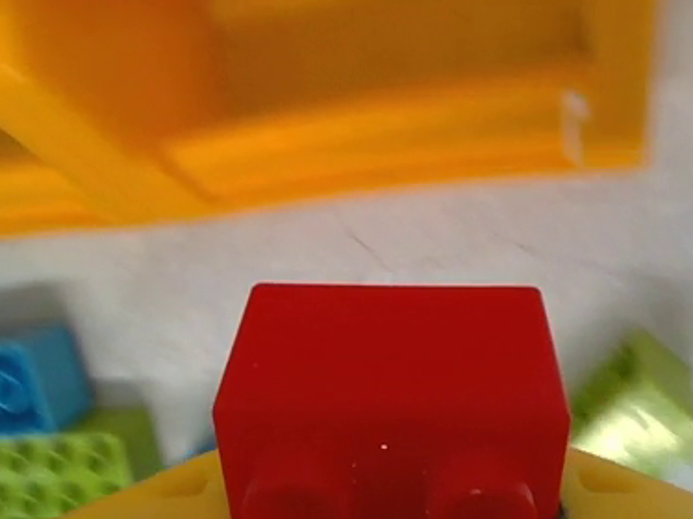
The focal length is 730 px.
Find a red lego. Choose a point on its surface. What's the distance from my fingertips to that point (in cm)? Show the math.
Where the fingertips would meet: pixel (395, 490), depth ~ 9.3 cm
Red lego: pixel (395, 417), depth ~ 6.4 cm
Ahead = object depth - fingertip depth = 6.4 - 9.3 = -2.9 cm
Right of the fingertips ~ 0.0 cm
Down from the fingertips ~ -1.7 cm
Total distance = sqrt(ahead**2 + right**2 + down**2) = sqrt((-2.9)**2 + 0.0**2 + (-1.7)**2) = 3.4 cm
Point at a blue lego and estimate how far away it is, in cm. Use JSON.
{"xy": [15, 384], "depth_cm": 23.2}
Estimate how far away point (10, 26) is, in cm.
13.6
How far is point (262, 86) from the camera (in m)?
0.204
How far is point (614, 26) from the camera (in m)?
0.131
